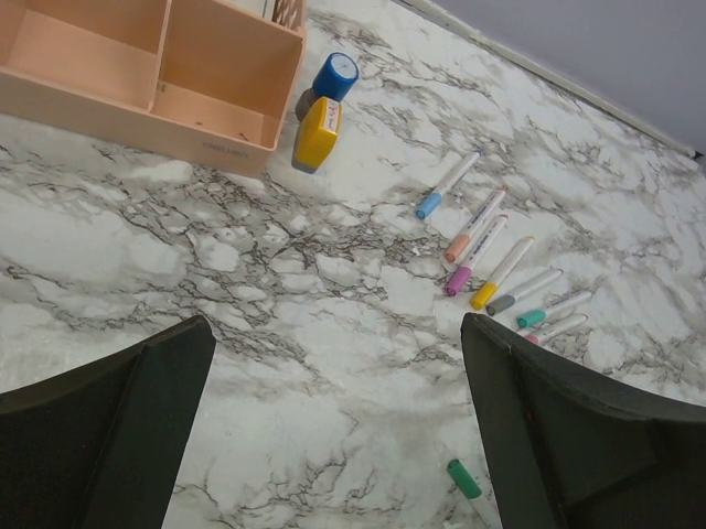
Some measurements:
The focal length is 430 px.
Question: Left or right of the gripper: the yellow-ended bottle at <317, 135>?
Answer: left

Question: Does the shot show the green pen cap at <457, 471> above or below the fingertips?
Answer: below

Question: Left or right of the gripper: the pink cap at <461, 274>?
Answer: right

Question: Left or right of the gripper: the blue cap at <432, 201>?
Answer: right

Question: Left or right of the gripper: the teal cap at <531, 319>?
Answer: right

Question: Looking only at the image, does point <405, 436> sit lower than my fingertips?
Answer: yes

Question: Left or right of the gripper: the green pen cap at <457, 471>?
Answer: right

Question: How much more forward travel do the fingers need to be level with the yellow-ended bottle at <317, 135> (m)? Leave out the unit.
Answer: 0.203

